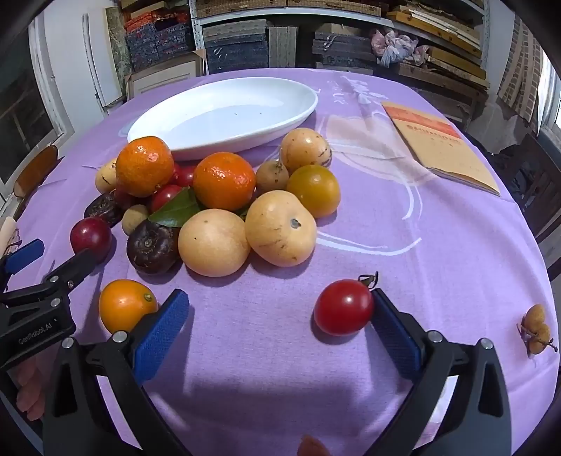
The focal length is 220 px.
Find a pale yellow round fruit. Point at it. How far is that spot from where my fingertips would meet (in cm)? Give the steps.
Where the fingertips would meet: pixel (278, 290), depth ~ 12.9 cm
Pale yellow round fruit: pixel (213, 246), depth ~ 11.4 cm
Ahead = object depth - fingertip depth = 11.4 - 12.9 = -1.5 cm
Right of the fingertips ~ -3.6 cm
Down from the fingertips ~ -2.8 cm
Straight-line distance = sqrt(ahead**2 + right**2 + down**2) = sqrt((-1.5)**2 + (-3.6)**2 + (-2.8)**2) = 4.8 cm
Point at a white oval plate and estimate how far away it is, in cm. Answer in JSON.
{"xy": [238, 114], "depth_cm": 26.6}
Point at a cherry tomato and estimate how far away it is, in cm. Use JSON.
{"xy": [343, 309], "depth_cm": 9.4}
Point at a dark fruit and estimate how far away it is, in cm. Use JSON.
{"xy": [153, 252], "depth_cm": 12.1}
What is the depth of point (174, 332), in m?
0.087
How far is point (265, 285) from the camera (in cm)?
12.9
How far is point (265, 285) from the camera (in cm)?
12.9
